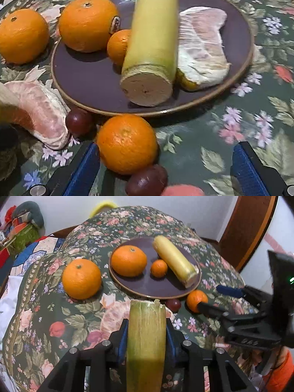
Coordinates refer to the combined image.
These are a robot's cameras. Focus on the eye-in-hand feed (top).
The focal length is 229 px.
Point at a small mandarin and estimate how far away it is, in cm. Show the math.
Pixel: (119, 45)
Edge pixels: (113, 63), (120, 30)
Size in the image = sqrt((120 - 113)^2 + (63 - 30)^2) = 34 px
Actual size ≈ 2.8 cm
Depth = focal length * actual size / size in the image = 229 * 2.8 / 34 = 18.9 cm
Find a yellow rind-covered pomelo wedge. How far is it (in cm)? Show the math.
Pixel: (151, 36)
Edge pixels: (128, 37), (178, 47)
Size in the image = sqrt((178 - 128)^2 + (47 - 37)^2) = 51 px
Actual size ≈ 3.5 cm
Depth = focal length * actual size / size in the image = 229 * 3.5 / 51 = 15.7 cm
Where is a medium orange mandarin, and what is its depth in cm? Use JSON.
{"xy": [127, 143], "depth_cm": 12.1}
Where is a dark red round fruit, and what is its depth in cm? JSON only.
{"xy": [147, 184], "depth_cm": 11.7}
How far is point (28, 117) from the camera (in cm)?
15.3
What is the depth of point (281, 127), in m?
0.143
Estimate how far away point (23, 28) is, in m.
0.200
